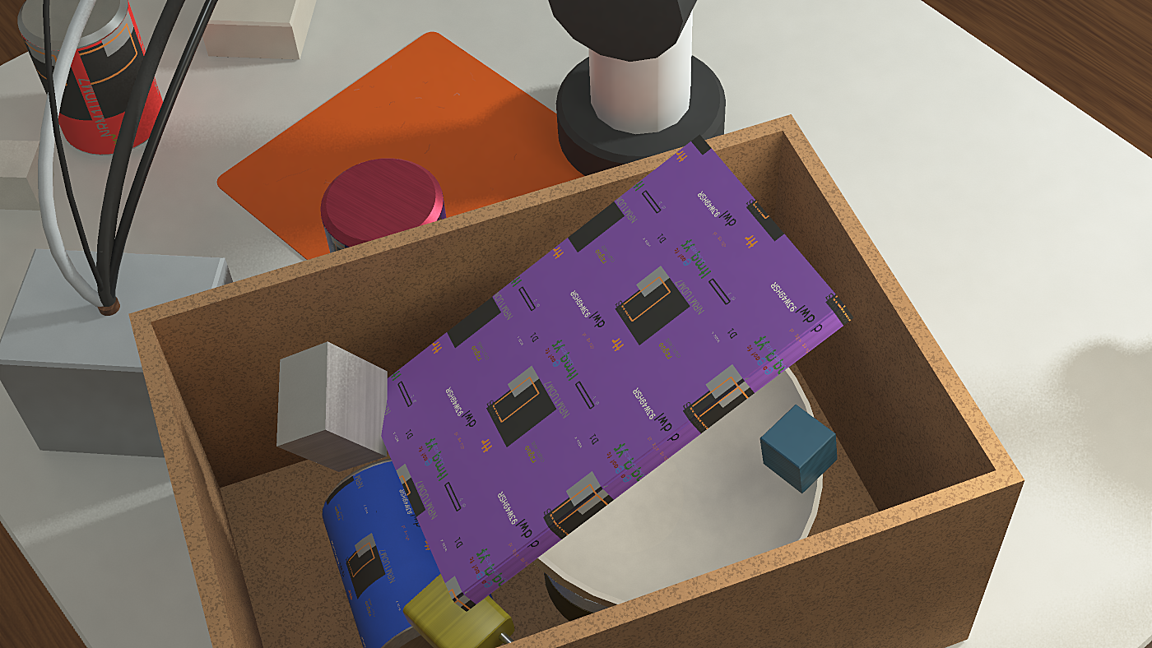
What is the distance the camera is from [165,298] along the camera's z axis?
93.5 centimetres

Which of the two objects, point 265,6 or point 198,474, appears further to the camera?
point 265,6

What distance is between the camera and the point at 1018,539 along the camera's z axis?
92.6cm

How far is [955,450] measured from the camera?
797 millimetres

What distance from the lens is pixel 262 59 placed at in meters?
1.193

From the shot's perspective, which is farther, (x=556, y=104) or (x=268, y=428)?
(x=556, y=104)

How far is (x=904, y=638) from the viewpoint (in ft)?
2.800

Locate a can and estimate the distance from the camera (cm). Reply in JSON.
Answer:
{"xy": [93, 71], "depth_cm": 107.2}

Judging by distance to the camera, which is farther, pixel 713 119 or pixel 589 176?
pixel 713 119

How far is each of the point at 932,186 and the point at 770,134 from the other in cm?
24.1

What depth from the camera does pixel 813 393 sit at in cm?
98.6

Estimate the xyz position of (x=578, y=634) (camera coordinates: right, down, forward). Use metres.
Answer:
(0.001, 0.139, 0.714)

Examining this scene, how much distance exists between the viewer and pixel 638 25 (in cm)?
98.2

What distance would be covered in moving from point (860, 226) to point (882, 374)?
8.2 centimetres

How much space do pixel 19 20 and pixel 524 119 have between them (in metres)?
0.350

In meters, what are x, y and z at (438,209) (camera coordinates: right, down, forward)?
(-0.082, -0.069, 0.952)

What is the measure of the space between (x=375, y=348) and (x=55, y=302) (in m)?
0.194

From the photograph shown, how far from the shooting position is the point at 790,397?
0.876 m
